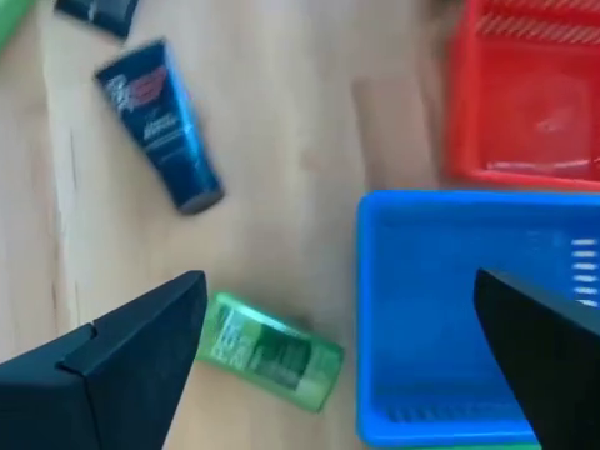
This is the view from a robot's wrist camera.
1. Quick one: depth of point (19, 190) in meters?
approximately 0.237m
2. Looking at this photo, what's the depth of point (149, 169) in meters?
approximately 0.240m
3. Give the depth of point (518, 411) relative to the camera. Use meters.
approximately 0.202m
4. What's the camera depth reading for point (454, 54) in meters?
approximately 0.246m
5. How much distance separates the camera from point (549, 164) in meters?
approximately 0.247m
